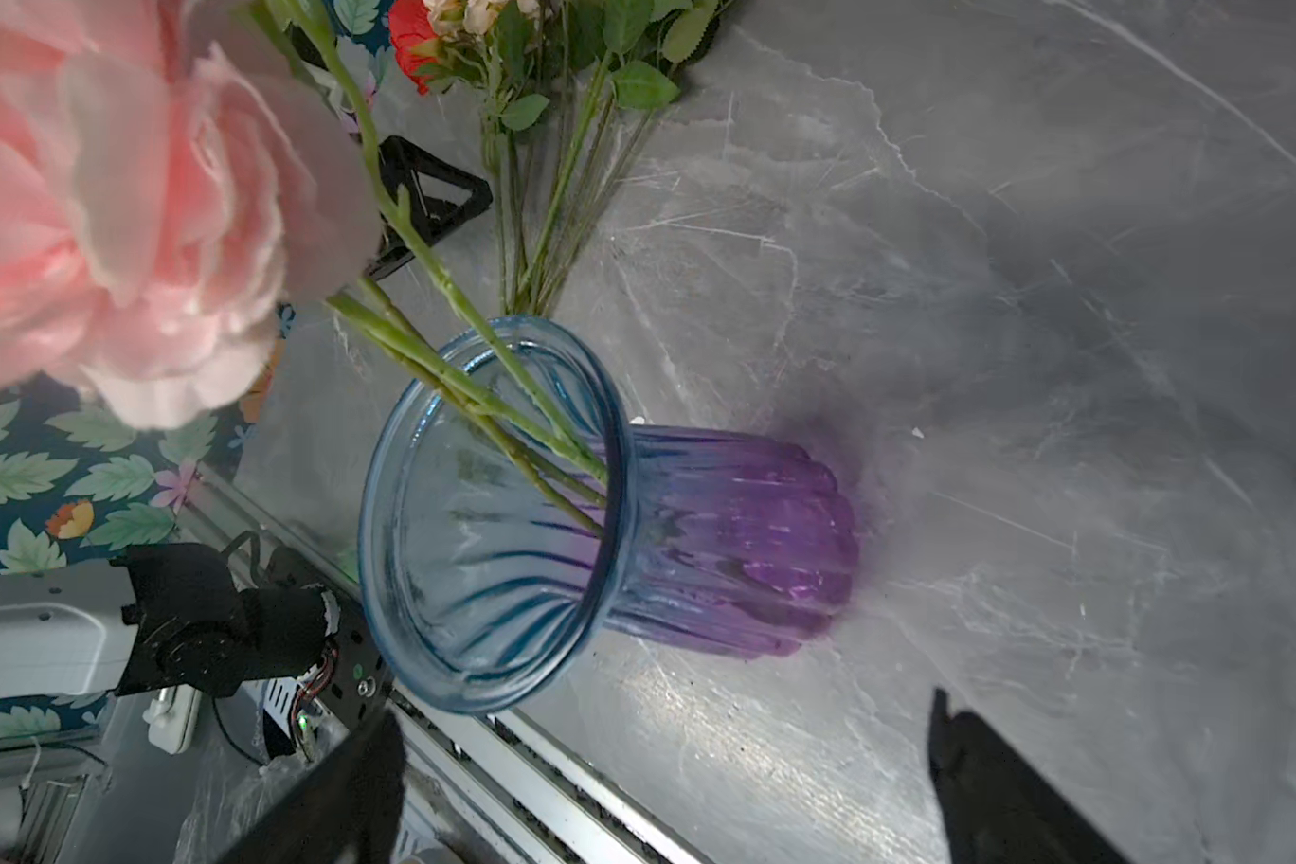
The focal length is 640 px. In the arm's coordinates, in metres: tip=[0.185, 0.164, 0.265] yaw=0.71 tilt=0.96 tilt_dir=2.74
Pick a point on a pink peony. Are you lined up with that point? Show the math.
Pink peony: at (64, 201)
Where the gripper would land if lowered straight down: (952, 668)
Error right in the image ~ -0.039 m
Error up in the image ~ 0.060 m
Image right, in the arm's axes = (cos(yaw), sin(yaw)) = (cos(0.71), sin(0.71)) = (0.758, 0.652)
Image up, in the arm's axes = (-sin(yaw), cos(yaw)) = (-0.652, 0.758)
Move = error right * image right + error up * image up = -0.039 * (0.758, 0.652) + 0.060 * (-0.652, 0.758) = (-0.069, 0.020) m
New position = tip + move = (0.185, 0.164) + (-0.069, 0.020) = (0.116, 0.184) m
Length of the move = sqrt((-0.069)**2 + 0.020**2) = 0.072 m
Lined up (within 0.02 m)? 0.072 >= 0.02, so no
